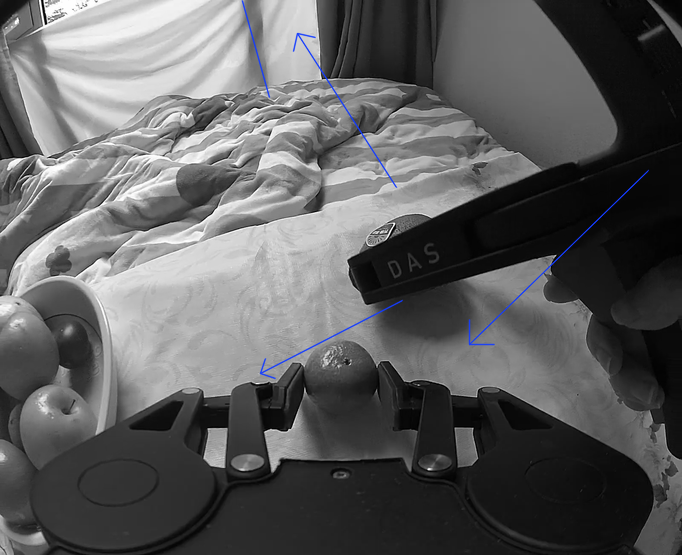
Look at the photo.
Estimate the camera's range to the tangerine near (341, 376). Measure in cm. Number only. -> 13.4
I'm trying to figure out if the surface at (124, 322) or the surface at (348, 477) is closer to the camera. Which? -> surface at (348, 477)
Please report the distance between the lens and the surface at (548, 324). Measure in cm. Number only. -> 18.8
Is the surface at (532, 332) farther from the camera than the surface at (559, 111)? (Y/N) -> N
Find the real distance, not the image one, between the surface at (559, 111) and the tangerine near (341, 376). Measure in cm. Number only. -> 88.5
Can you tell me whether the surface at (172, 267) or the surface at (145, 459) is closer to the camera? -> surface at (145, 459)
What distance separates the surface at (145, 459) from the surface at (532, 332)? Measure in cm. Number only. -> 21.7
